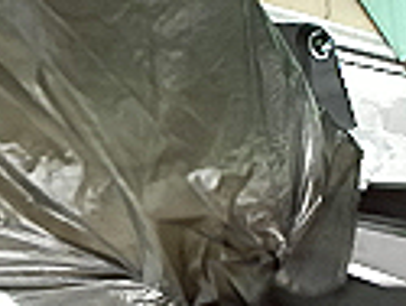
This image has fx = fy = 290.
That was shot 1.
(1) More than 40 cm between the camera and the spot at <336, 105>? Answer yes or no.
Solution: yes
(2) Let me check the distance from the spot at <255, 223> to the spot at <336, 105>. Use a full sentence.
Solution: From the spot at <255, 223> to the spot at <336, 105> it is 57.2 cm.
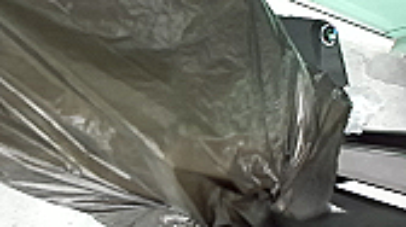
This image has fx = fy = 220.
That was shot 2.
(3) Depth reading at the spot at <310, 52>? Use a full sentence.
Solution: The camera is separated from the spot at <310, 52> by 58.6 cm.
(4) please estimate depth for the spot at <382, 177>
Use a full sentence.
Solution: In camera coordinates, the spot at <382, 177> has a depth of 21.6 cm.
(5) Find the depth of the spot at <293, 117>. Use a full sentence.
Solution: The camera sees the spot at <293, 117> at a depth of 14.2 cm.
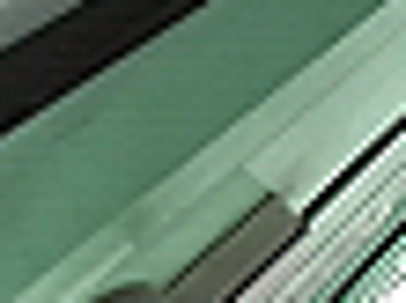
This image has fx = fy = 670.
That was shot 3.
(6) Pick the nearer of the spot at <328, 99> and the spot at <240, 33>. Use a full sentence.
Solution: Between the spot at <328, 99> and the spot at <240, 33>, the one that comes first in depth is the spot at <240, 33>.
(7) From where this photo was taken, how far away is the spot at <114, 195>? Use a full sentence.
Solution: From where the picture was taken, the spot at <114, 195> is about 13.7 cm away.
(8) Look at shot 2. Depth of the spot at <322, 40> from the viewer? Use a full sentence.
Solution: Measured from the camera, the spot at <322, 40> is 59.4 cm away.
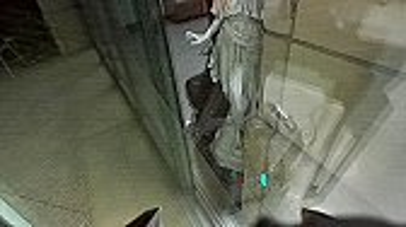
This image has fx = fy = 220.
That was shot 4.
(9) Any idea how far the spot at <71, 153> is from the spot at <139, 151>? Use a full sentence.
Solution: From the spot at <71, 153> to the spot at <139, 151> it is 60.0 cm.
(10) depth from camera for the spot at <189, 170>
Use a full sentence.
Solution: The spot at <189, 170> lies at roughly 119.7 cm from the camera.
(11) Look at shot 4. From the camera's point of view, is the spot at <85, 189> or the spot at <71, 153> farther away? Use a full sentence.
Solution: Of the spot at <71, 153> and the spot at <85, 189>, the one sitting further away is the spot at <71, 153>.
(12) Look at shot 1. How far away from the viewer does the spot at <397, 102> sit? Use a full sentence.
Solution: The spot at <397, 102> has a depth from the camera of 131.6 cm.
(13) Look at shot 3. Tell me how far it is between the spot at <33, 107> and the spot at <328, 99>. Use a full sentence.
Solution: The vector from the spot at <33, 107> to the spot at <328, 99> has a length of 7.6 cm.
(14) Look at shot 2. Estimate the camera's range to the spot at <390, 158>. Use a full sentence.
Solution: The spot at <390, 158> has a depth from the camera of 21.1 cm.
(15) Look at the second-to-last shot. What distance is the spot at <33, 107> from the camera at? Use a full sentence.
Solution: The spot at <33, 107> is at a depth of 13.3 cm.
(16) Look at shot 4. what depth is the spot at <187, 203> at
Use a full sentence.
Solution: The spot at <187, 203> lies at roughly 140.1 cm from the camera.
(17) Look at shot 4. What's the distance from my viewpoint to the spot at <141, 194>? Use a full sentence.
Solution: From where the picture was taken, the spot at <141, 194> is about 149.3 cm away.
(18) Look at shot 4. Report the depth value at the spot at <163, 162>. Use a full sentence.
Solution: The camera sees the spot at <163, 162> at a depth of 166.1 cm.
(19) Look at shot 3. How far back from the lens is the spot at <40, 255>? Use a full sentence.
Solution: The spot at <40, 255> has a depth from the camera of 13.2 cm.
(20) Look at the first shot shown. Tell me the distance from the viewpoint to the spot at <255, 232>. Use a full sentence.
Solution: Measured from the camera, the spot at <255, 232> is 14.4 cm away.
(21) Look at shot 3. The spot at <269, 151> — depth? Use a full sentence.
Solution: The depth at the spot at <269, 151> is 17.3 cm.
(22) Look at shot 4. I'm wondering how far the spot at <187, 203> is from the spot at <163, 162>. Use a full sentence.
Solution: distance from the spot at <163, 162> to the spot at <187, 203> is roughly 38.8 cm
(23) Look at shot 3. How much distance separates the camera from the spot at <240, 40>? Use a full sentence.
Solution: The image puts the spot at <240, 40> at a depth of 14.6 cm.
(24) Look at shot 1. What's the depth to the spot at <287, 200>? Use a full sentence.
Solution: The depth of the spot at <287, 200> is 14.9 cm.
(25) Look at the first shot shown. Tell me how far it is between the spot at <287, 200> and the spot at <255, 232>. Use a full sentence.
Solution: The actual distance between the spot at <287, 200> and the spot at <255, 232> is close to 2.3 cm.
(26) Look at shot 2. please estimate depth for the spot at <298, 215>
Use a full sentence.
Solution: In camera coordinates, the spot at <298, 215> has a depth of 13.6 cm.
